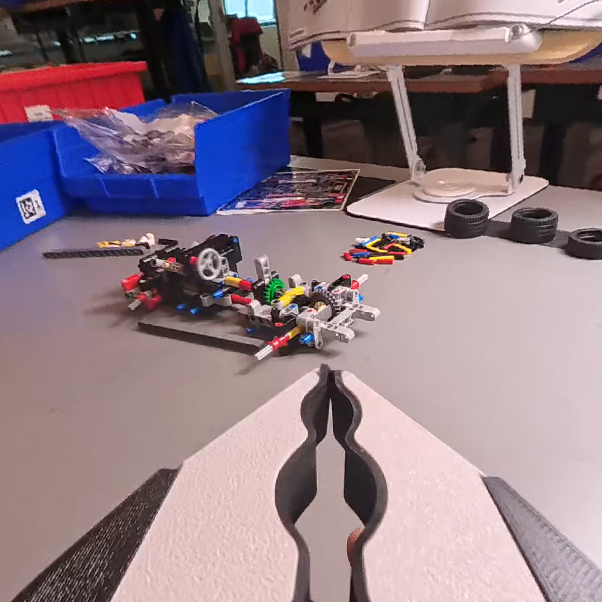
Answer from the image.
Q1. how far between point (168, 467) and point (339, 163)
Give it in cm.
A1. 70.0 centimeters.

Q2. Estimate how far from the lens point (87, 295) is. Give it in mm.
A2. 526 millimeters.

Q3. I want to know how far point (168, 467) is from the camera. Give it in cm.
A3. 28.8 centimeters.

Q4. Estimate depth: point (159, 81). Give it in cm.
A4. 385.6 centimeters.

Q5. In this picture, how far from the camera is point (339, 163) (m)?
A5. 0.907 meters.

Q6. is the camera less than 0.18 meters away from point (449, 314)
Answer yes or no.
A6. No.

